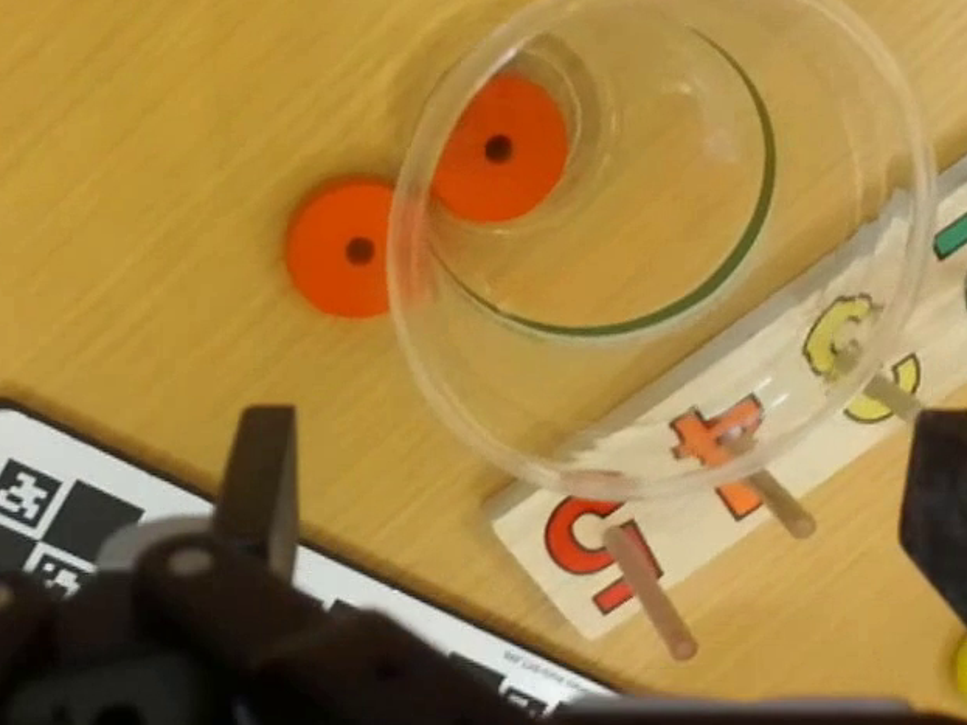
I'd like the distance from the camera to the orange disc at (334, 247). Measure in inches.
11.1

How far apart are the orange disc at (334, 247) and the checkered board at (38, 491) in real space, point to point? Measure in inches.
4.0

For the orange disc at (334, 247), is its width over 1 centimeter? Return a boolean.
True

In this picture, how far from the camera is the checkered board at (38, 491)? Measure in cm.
29.5

